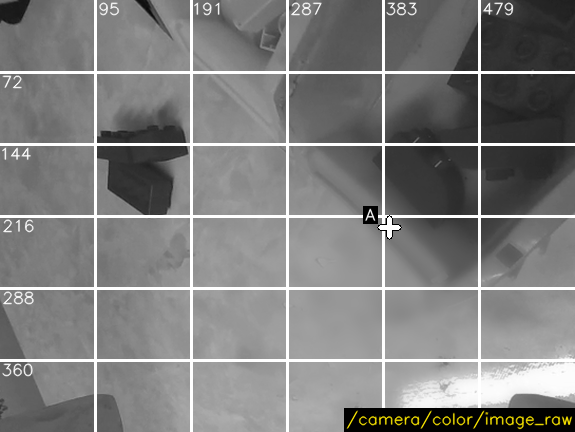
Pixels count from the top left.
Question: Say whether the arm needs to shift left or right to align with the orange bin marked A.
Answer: From the hand's current position, the orange bin marked A is to the right.

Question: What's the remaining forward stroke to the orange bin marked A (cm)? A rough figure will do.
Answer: In the pointing direction, the distance still to close between the jaws and the orange bin marked A is 13cm.

